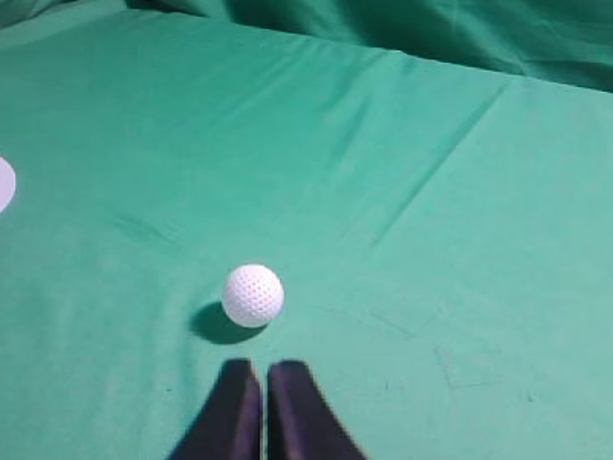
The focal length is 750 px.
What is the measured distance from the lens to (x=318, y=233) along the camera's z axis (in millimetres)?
569

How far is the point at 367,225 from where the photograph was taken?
0.571 metres

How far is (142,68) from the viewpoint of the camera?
822mm

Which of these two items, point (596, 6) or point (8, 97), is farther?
point (8, 97)

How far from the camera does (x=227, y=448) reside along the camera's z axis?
0.288 feet

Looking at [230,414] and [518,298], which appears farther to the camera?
[518,298]

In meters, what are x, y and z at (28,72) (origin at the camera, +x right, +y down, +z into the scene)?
(-0.318, -0.180, 0.837)

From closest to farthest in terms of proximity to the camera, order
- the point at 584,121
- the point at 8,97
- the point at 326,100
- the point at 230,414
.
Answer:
1. the point at 230,414
2. the point at 584,121
3. the point at 326,100
4. the point at 8,97

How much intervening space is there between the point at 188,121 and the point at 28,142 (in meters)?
0.157

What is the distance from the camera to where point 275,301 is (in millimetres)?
481

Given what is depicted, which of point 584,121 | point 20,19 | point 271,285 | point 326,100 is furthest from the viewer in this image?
point 20,19

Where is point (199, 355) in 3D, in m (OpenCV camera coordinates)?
(-0.069, 0.080, 0.483)

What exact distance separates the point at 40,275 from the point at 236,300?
177mm

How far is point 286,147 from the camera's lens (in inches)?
26.26

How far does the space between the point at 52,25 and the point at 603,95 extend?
65.4 centimetres

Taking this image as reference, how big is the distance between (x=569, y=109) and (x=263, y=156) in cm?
27.5

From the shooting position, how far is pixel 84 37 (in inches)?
35.47

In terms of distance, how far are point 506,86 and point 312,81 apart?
0.188 meters

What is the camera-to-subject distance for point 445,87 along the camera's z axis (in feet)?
2.378

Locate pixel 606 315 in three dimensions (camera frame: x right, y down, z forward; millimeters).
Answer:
(187, 53, 488)

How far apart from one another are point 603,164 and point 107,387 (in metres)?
0.414

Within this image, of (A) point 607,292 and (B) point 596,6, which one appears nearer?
(A) point 607,292

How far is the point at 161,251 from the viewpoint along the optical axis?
568mm
